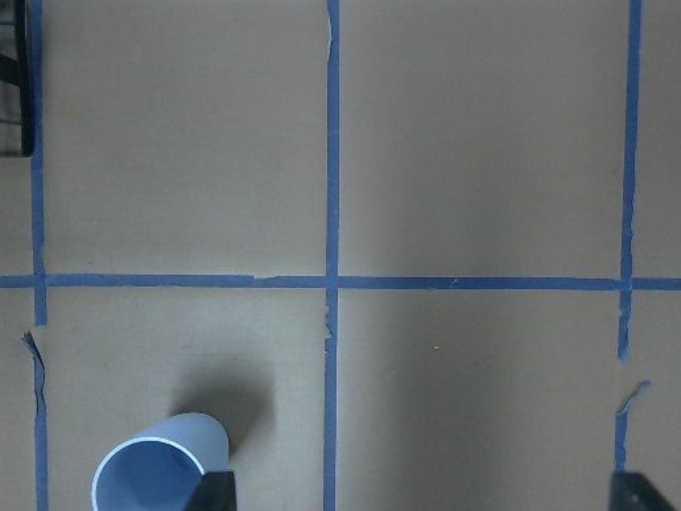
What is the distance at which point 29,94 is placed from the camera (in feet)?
1.674

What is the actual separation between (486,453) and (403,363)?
103 mm

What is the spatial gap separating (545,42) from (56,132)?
40.4 centimetres

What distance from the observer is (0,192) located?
0.517 m

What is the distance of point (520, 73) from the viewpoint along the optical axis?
1.603 feet

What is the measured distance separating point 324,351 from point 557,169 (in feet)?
0.797

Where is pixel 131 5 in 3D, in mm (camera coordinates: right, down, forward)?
(-169, -202, 505)

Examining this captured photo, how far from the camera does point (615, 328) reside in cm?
49.2

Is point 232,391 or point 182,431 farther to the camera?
point 232,391

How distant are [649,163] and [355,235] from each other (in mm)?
247

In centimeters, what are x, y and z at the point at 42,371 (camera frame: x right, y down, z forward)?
(-24.8, 9.7, 52.1)

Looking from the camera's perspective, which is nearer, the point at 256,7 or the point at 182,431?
the point at 182,431

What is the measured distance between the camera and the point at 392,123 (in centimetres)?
49.7

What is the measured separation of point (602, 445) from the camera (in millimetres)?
496

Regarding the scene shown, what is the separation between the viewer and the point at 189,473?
0.510 metres

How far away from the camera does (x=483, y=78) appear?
491mm

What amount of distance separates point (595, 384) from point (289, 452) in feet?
0.857

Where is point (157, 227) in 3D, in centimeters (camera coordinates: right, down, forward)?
(-15.0, -2.3, 51.1)

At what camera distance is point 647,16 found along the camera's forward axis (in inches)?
18.94

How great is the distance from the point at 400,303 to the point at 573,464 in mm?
198
